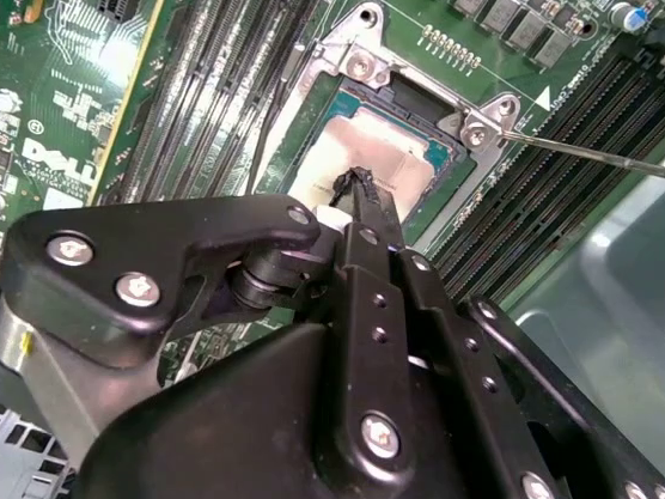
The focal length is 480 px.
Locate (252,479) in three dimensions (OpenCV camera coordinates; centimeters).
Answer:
(-1.0, 2.9, 5.9)

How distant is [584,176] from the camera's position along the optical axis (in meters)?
0.17

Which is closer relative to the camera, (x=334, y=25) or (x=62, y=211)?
(x=62, y=211)

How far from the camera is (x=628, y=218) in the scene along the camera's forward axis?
0.18 metres

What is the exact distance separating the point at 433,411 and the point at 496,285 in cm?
12.8

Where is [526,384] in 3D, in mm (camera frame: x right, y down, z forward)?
(44, 31, 109)

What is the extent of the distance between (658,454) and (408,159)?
115mm

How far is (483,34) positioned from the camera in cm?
14.8

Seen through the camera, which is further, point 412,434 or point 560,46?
point 560,46

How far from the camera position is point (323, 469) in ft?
0.21

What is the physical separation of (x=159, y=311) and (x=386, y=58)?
0.12m

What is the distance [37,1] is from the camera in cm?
13.3

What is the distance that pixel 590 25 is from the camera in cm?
14.7

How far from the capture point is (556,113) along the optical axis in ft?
0.53

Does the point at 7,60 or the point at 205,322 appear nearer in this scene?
the point at 205,322

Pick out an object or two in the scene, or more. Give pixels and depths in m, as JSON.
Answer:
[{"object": "cpu", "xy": [400, 156], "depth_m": 0.163}, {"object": "thin lever rod", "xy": [616, 159], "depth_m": 0.117}]

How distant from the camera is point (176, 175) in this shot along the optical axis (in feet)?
0.56

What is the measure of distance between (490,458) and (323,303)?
0.05 meters
